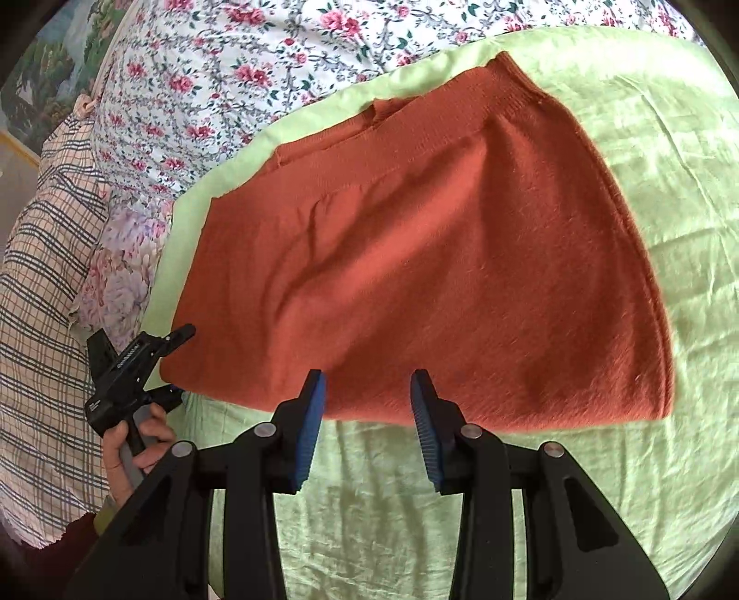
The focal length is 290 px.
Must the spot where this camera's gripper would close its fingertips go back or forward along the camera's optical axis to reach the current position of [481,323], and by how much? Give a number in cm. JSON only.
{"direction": "forward", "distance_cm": 2.1}

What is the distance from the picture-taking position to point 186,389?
264mm

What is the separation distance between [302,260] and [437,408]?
0.673 feet

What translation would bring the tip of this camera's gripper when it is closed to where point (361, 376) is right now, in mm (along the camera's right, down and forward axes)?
(-5, 11, 59)

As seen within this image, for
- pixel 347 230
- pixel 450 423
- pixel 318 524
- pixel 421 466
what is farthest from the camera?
pixel 347 230

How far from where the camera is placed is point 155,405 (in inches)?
9.58

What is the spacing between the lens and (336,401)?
19.2 centimetres

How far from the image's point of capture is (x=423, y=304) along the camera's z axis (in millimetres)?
187

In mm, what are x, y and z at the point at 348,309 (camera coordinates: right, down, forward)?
(-14, 3, 217)

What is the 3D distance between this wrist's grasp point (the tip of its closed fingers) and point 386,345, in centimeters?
6.1

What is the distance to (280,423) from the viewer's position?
3.27 inches

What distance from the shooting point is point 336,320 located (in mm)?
217

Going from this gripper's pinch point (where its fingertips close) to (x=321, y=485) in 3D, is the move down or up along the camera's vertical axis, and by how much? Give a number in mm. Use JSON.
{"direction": "down", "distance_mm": 103}

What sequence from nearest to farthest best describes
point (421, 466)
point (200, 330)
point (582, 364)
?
point (582, 364) < point (421, 466) < point (200, 330)

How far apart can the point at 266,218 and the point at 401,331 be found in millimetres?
219

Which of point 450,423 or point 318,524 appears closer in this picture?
point 450,423

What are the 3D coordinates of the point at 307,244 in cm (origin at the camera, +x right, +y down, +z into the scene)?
(-5.8, -5.9, 26.7)

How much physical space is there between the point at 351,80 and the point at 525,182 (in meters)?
0.275

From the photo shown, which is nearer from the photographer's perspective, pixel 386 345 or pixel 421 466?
pixel 421 466

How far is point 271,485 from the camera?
0.210 ft

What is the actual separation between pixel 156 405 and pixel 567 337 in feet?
1.227

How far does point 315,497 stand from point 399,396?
0.117 m

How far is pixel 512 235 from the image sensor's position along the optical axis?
163 mm

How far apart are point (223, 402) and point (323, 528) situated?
16.9 cm

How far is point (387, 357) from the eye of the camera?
0.181m

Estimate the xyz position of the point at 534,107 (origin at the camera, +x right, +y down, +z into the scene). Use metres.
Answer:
(0.124, -0.147, 0.145)

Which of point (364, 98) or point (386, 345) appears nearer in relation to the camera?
point (386, 345)
